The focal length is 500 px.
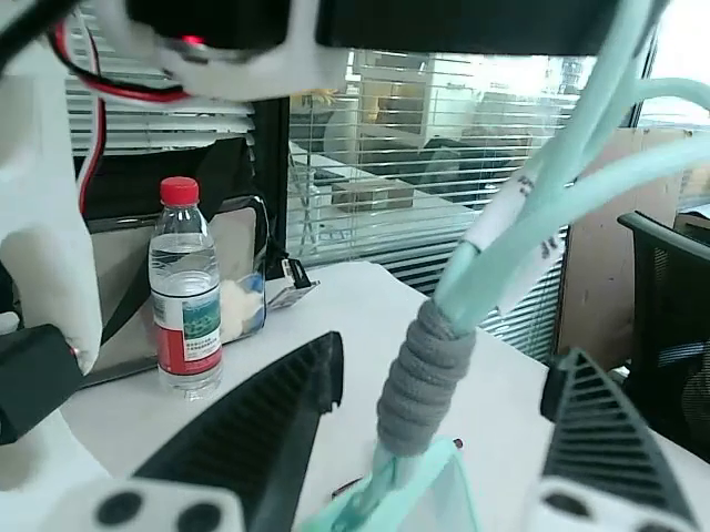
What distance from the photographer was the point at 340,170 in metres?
0.849

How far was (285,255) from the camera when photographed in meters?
0.639

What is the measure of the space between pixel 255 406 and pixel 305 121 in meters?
0.729

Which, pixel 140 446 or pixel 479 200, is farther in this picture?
pixel 479 200

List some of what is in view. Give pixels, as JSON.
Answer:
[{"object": "clear teal-trimmed pouch", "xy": [435, 490]}, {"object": "grey wrapped cord", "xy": [424, 384]}]

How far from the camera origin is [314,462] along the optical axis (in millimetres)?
430

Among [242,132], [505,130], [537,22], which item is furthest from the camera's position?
[505,130]

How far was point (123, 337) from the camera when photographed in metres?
0.499

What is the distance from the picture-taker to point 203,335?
1.546 ft

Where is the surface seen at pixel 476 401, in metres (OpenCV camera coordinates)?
(0.116, 0.142, 0.523)

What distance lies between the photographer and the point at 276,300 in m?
0.641

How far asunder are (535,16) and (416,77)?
841mm

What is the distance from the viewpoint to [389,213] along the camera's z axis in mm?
948

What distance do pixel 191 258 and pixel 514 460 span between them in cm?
34.2

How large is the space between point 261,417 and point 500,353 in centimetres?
54.8

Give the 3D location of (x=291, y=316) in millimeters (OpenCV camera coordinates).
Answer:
(-96, 65, 649)

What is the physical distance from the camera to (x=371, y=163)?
34.87 inches

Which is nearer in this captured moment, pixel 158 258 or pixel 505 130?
pixel 158 258
